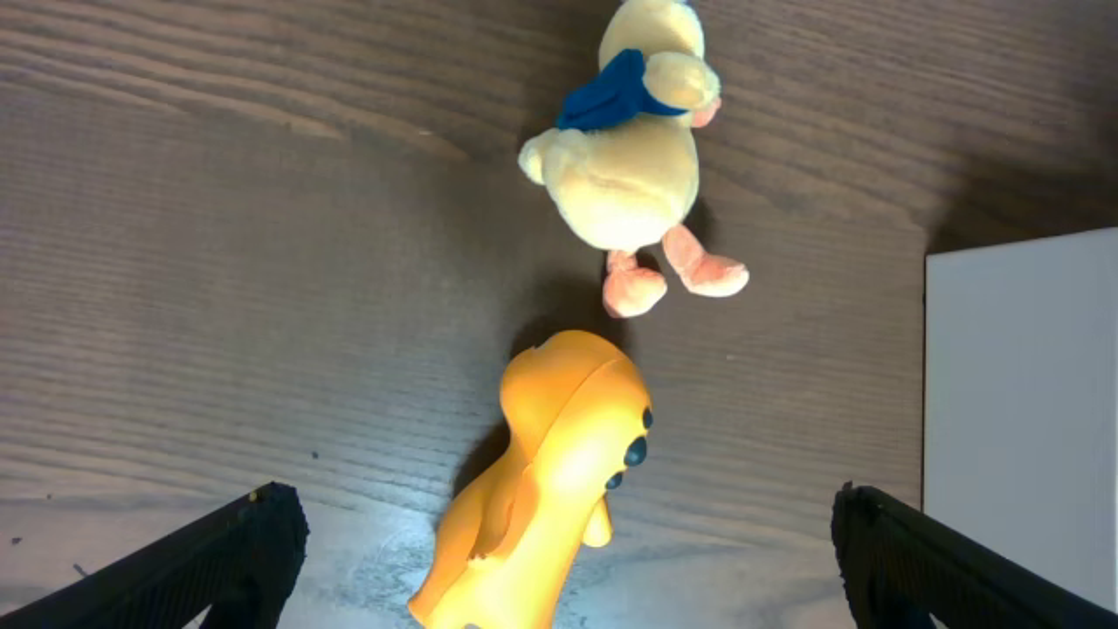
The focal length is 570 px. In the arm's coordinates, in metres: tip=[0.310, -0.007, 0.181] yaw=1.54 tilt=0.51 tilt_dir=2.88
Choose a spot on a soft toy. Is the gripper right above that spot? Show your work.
Soft toy: at (615, 159)
Where the gripper would land: (517, 408)
Offset right in the picture ≈ 0.038 m
Offset up in the picture ≈ 0.102 m
Picture right, in the arm's axes = (cos(yaw), sin(yaw)) = (cos(1.54), sin(1.54)) = (0.031, 1.000)
Picture up, in the arm's axes = (-sin(yaw), cos(yaw)) = (-1.000, 0.031)
Move = offset right × picture right + offset up × picture up = 0.038 × (0.031, 1.000) + 0.102 × (-1.000, 0.031) = (-0.101, 0.041) m
Goal = tip + move = (0.310, -0.007) + (-0.101, 0.041) = (0.209, 0.034) m
Distance to move = √((-0.101)² + 0.041²) = 0.109 m
Lined up (within 0.02 m)? 0.109 ≥ 0.02, so no
